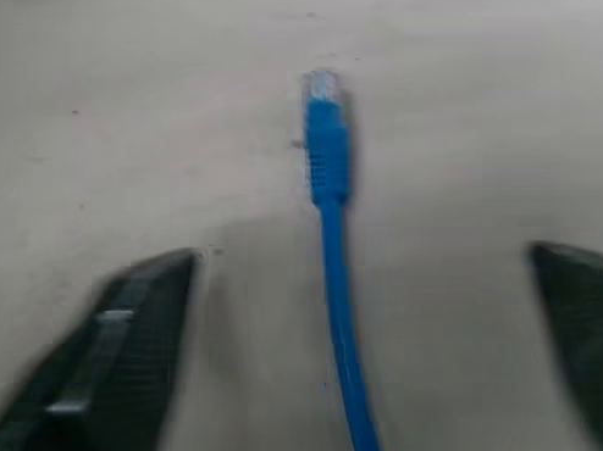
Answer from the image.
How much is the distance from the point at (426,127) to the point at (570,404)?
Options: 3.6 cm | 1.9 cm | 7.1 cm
7.1 cm
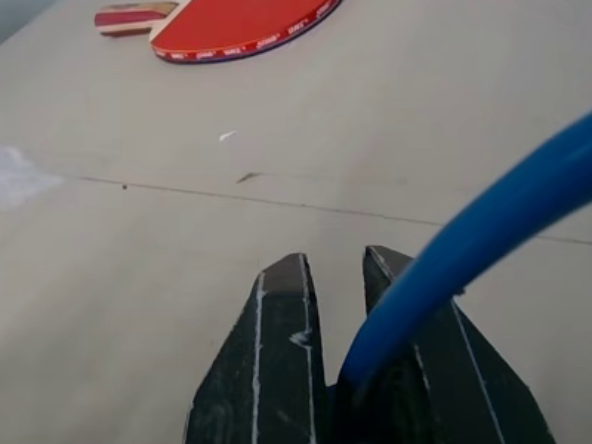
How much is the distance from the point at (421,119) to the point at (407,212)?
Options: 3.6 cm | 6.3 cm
6.3 cm
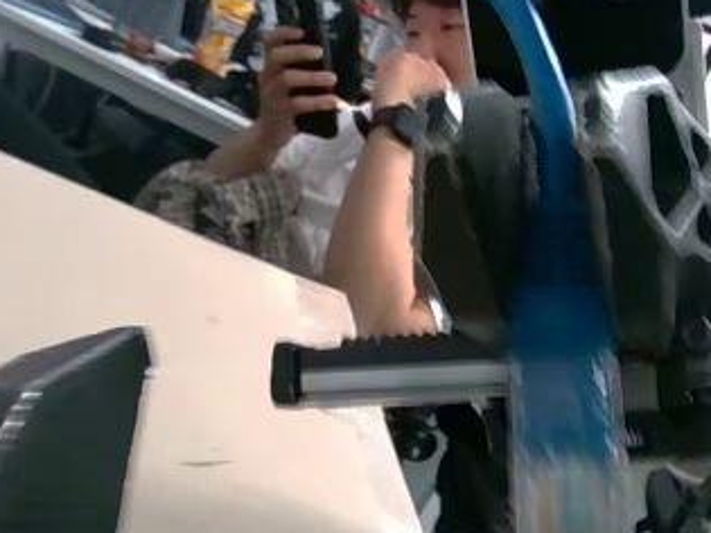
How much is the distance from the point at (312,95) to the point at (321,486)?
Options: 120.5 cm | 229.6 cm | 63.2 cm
63.2 cm
